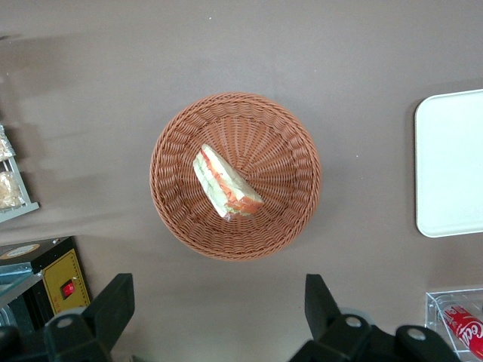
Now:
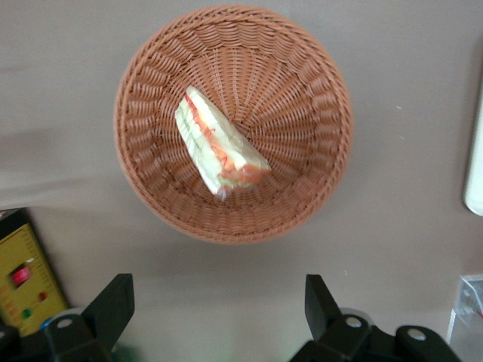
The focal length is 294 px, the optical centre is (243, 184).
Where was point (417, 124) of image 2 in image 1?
[372, 167]
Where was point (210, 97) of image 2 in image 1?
[218, 151]
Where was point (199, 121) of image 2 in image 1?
[211, 167]
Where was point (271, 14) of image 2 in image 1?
[260, 97]
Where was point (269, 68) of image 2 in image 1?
[260, 130]
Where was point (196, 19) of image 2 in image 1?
[210, 100]
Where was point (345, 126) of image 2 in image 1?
[315, 170]
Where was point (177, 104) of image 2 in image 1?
[194, 156]
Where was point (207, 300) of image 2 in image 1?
[215, 315]
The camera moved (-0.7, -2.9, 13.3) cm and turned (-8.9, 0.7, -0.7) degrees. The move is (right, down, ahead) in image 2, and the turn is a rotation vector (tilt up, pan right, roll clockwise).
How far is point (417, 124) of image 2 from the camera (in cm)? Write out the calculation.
Same point in image 1: (372, 167)
Lens distortion: small
With the camera's turn undone = (372, 167) rotated by (8.9, -0.7, 0.7) degrees = (371, 122)
Disparity in x = 371 − 417 = -46 px
Pixels from centre = 371 − 243 = 128 px
Depth = (focal length × move right − pixels from centre × move ahead) ÷ disparity = (294 × (-0.7) − 128 × 13.3) ÷ (-46) = (-205.8 − 1702.4) ÷ (-46) = -1908.2 ÷ (-46) = 41.5 cm
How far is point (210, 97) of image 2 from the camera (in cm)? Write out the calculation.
Same point in image 1: (218, 151)
Lens distortion: small
With the camera's turn undone = (218, 151) rotated by (8.9, -0.7, 0.7) degrees = (214, 103)
Disparity in y = 103 − 97 = 6 px, too small to triangulate
Estimated depth ≈ 38.6 cm
